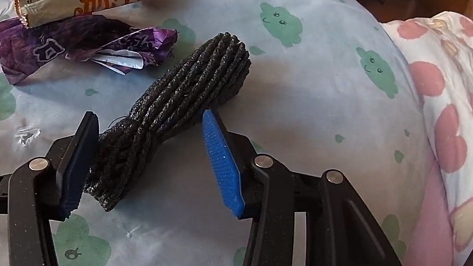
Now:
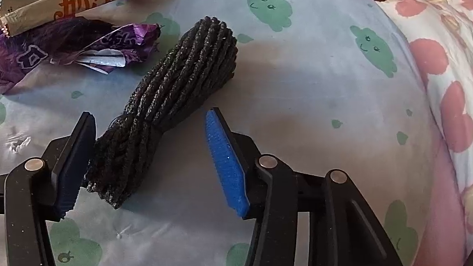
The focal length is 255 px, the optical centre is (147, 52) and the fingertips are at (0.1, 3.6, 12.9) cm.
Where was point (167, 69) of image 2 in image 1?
[179, 82]
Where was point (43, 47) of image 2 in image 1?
[61, 42]
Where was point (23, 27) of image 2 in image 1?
[43, 20]
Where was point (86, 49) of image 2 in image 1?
[103, 48]
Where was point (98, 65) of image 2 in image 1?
[115, 65]
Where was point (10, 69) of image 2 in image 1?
[25, 60]
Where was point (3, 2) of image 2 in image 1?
out of view
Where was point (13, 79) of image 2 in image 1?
[26, 70]
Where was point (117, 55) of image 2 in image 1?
[135, 57]
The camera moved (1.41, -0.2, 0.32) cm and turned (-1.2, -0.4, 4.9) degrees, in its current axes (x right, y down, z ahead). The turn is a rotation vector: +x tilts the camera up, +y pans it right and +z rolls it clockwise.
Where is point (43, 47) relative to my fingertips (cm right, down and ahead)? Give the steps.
Same point in image 1: (61, 42)
Lens distortion: too large to triangulate
Estimated depth ≈ 17.6 cm
Right of the camera ≈ -7.7 cm
Down from the camera ≈ -0.3 cm
Offset = (right, down, depth) - fingertips = (-7.7, -0.3, 17.6) - (0.1, 3.6, 12.9) = (-7.8, -3.9, 4.7) cm
Between the fingers? no
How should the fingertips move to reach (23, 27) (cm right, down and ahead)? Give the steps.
Same point in image 1: (43, 20)
Lens distortion: too large to triangulate
Estimated depth ≈ 17.1 cm
Right of the camera ≈ -9.1 cm
Down from the camera ≈ -1.8 cm
Offset = (right, down, depth) - fingertips = (-9.1, -1.8, 17.1) - (0.1, 3.6, 12.9) = (-9.2, -5.4, 4.2) cm
Between the fingers? no
